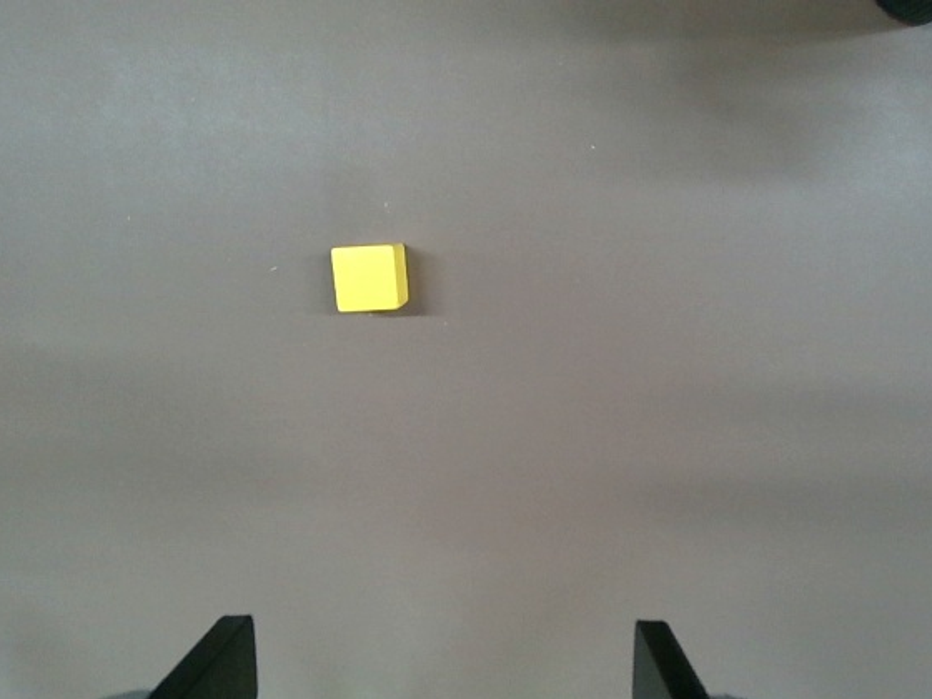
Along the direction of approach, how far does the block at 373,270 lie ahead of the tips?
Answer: approx. 356 mm
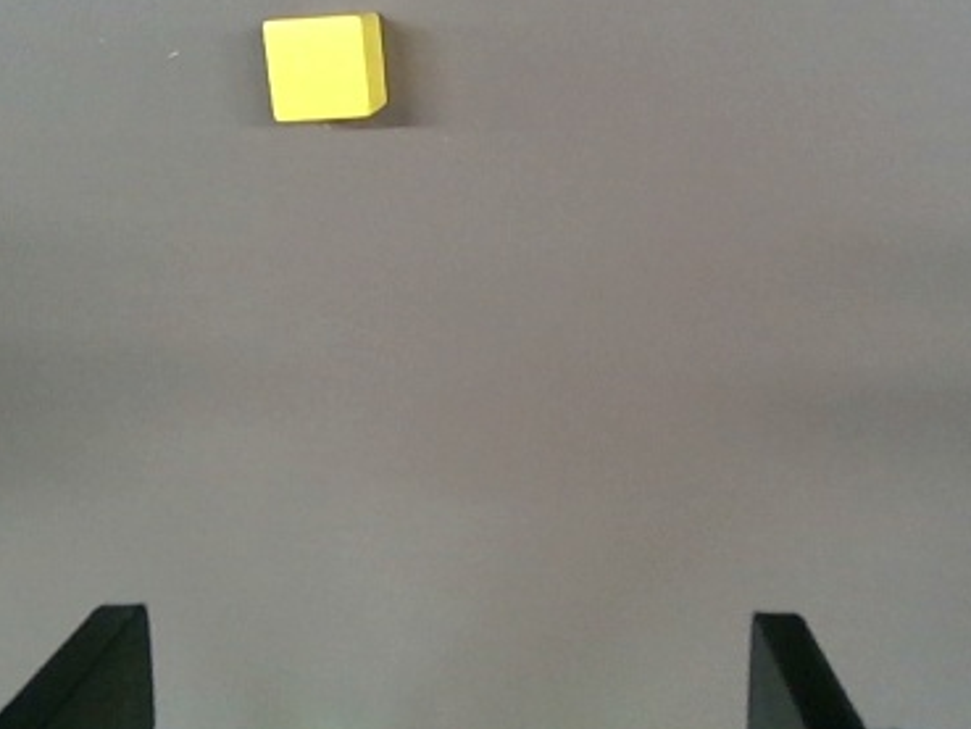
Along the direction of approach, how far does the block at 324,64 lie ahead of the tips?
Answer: approx. 355 mm
